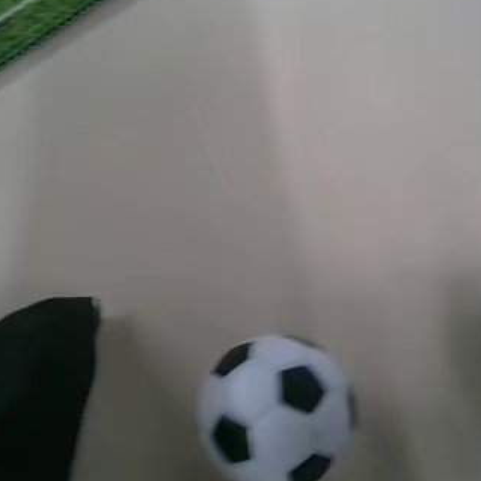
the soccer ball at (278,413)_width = 0.8 in
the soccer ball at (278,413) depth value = 3.1 in
